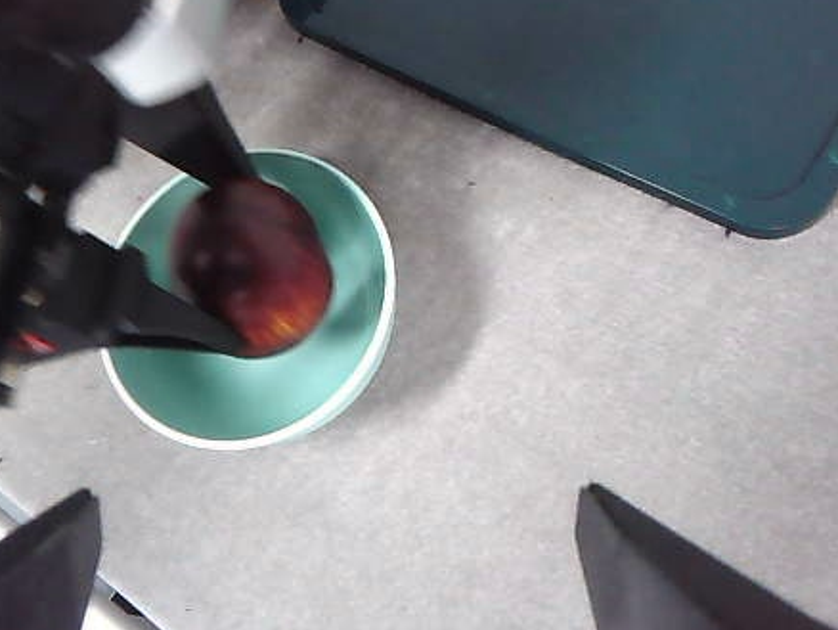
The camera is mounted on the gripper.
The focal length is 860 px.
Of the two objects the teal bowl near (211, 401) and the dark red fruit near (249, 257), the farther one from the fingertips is the teal bowl.
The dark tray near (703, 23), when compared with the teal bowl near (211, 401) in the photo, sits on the right.
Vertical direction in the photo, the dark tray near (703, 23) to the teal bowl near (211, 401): down.
